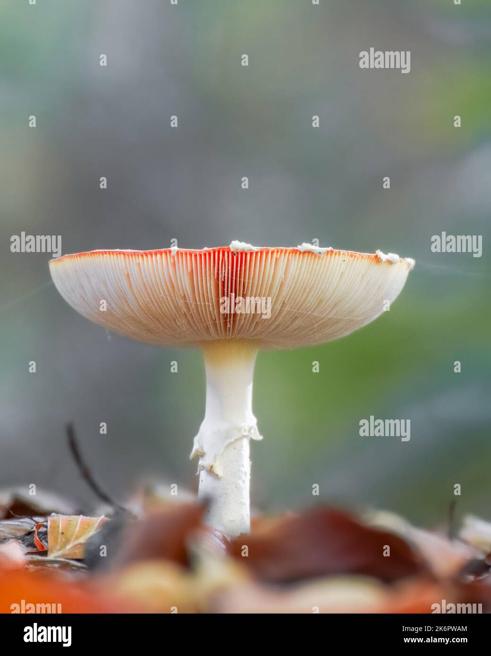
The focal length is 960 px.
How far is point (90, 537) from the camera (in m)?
0.29
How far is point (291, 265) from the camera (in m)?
0.28
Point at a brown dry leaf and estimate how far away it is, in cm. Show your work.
Location: (324, 550)
Edges: (230, 546), (423, 562)
Apparent span = √((423 − 230)² + (562 − 546)²) = 194 px
Real span ≈ 5.4 cm
Depth = focal length × real span / apparent span = 960 × 5.4 / 194 = 26.7 cm
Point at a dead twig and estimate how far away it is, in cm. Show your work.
Location: (87, 469)
Edges: (66, 424), (128, 514)
Apparent span = √((128 − 66)² + (514 − 424)²) = 109 px
Real span ≈ 4.1 cm
Depth = focal length × real span / apparent span = 960 × 4.1 / 109 = 36.1 cm
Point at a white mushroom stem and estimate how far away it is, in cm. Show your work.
Location: (226, 433)
Edges: (225, 532), (229, 339)
Apparent span = √((229 − 225)² + (532 − 339)²) = 193 px
Real span ≈ 6.7 cm
Depth = focal length × real span / apparent span = 960 × 6.7 / 193 = 33.3 cm
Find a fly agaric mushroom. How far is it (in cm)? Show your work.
Location: (230, 328)
Edges: (73, 307), (396, 296)
Apparent span = √((396 − 73)² + (307 − 296)²) = 323 px
Real span ≈ 10.2 cm
Depth = focal length × real span / apparent span = 960 × 10.2 / 323 = 30.3 cm
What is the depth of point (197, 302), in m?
0.29
